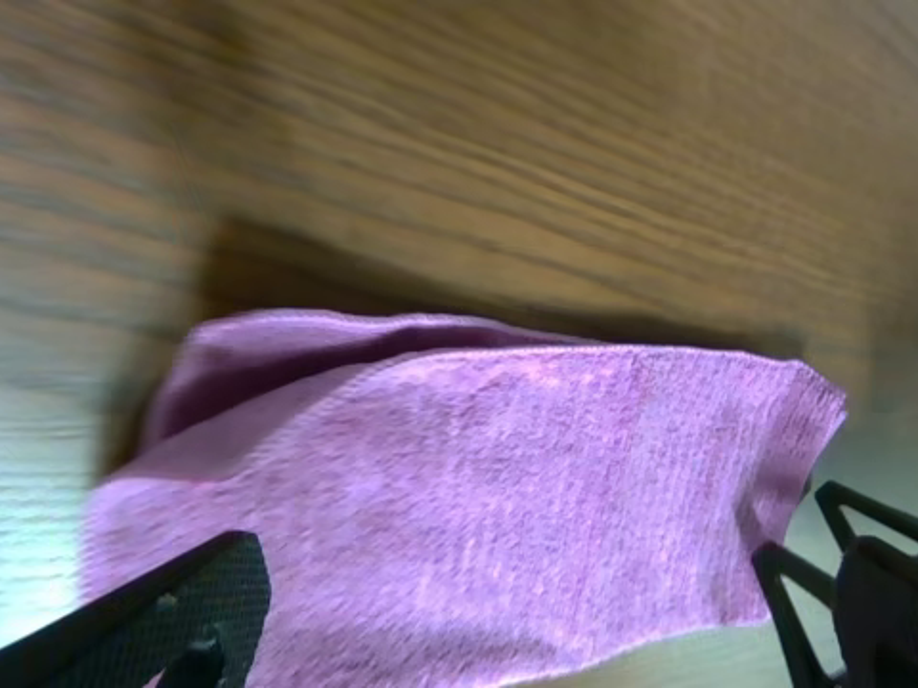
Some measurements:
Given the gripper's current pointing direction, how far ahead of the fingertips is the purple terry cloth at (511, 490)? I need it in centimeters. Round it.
That'd be 11 centimeters.
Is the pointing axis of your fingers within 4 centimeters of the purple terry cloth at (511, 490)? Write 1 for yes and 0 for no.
0
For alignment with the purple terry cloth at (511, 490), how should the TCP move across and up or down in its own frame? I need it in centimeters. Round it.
The gripper should go 1 centimeter left and 7 centimeters down.
